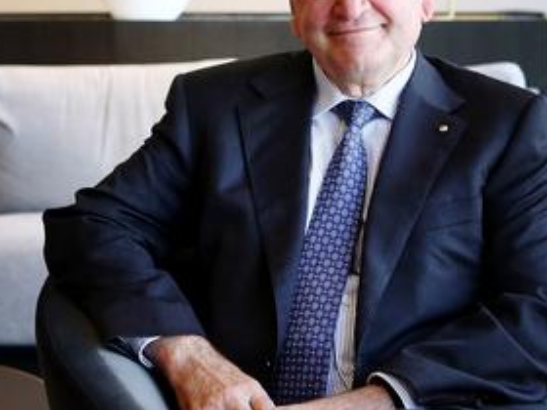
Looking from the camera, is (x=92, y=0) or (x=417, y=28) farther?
(x=92, y=0)

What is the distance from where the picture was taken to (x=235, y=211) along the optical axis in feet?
8.63

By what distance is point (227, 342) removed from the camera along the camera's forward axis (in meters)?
2.58

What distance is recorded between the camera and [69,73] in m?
5.15

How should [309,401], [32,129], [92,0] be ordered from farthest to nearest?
1. [92,0]
2. [32,129]
3. [309,401]

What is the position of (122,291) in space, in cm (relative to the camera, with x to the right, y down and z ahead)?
(-22, 12, 255)

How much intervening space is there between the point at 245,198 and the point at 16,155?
2.51 metres

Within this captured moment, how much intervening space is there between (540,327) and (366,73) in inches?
18.9

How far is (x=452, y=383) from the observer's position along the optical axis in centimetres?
235

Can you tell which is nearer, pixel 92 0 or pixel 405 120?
pixel 405 120

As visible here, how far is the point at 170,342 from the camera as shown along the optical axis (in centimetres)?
250

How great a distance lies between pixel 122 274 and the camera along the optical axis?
258cm

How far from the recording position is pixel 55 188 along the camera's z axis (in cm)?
504

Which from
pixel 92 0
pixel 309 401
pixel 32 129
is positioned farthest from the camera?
pixel 92 0

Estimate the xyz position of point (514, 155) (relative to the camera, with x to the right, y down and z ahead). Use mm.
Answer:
(346, -72, 2553)

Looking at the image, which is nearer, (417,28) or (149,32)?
(417,28)

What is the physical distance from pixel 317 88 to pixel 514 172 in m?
0.37

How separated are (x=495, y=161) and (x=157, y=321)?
53 cm

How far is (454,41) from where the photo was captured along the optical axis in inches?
225

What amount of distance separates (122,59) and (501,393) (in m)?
3.69

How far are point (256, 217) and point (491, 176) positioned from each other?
1.15 ft

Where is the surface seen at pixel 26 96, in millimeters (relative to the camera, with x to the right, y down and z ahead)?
(-702, -308, 5048)

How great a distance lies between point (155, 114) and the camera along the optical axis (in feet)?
16.4
